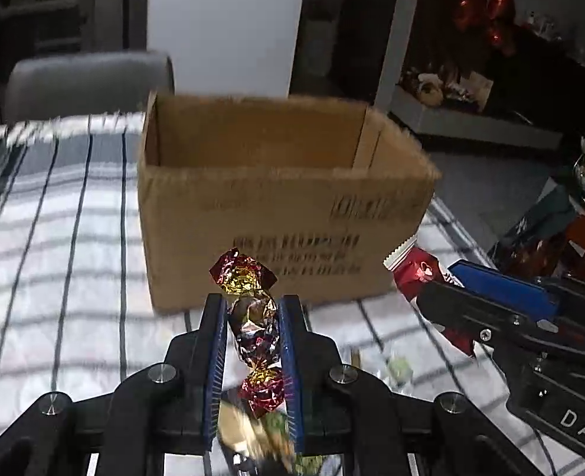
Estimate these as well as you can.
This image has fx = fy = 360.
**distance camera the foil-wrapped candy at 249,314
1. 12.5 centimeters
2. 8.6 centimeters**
1.

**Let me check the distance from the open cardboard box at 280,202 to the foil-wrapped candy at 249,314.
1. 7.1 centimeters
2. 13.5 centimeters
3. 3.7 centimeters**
2.

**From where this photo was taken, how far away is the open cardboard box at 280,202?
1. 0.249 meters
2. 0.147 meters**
1.

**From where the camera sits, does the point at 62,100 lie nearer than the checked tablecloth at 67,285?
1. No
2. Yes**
1.

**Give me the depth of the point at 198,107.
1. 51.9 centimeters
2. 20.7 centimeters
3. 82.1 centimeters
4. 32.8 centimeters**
4.

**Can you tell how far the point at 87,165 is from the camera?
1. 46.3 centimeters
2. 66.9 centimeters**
1.

